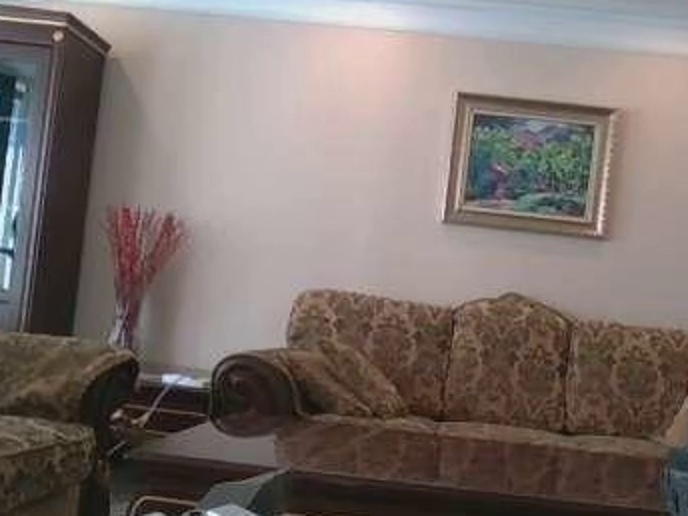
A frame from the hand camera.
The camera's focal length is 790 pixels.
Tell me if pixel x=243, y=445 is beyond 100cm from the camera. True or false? true
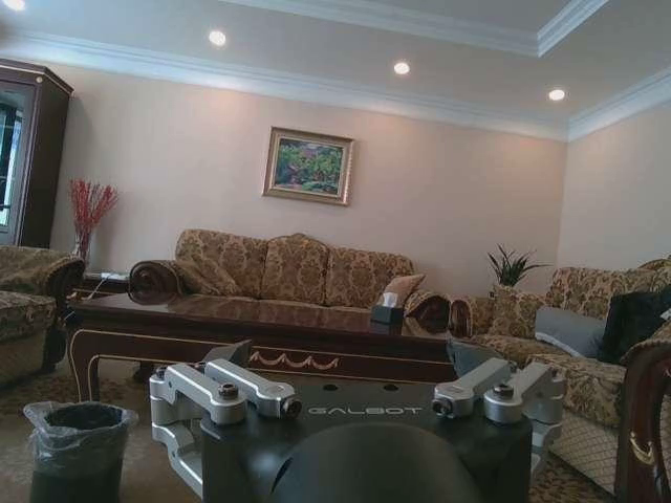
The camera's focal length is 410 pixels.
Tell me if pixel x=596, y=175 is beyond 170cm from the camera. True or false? true
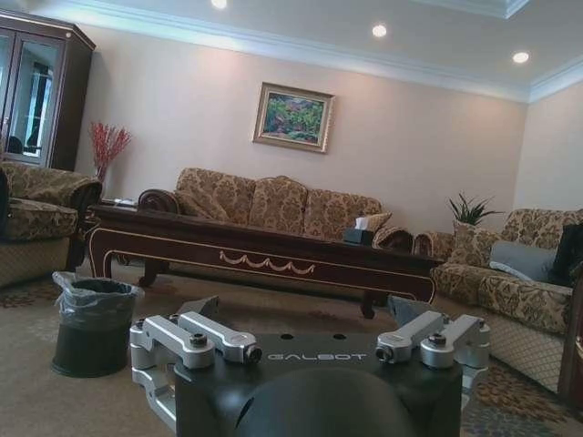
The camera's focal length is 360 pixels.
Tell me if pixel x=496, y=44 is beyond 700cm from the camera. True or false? false
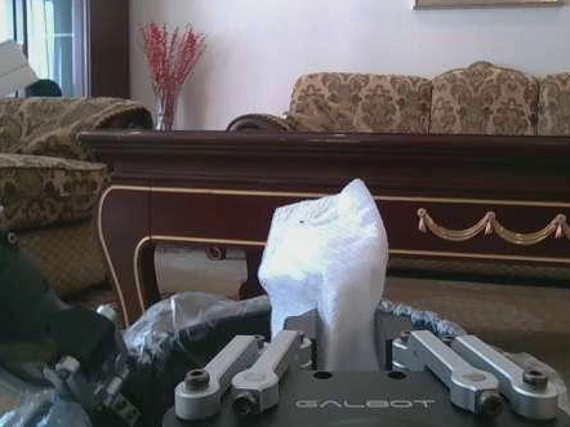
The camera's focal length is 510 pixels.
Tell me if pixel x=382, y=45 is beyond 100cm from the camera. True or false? true
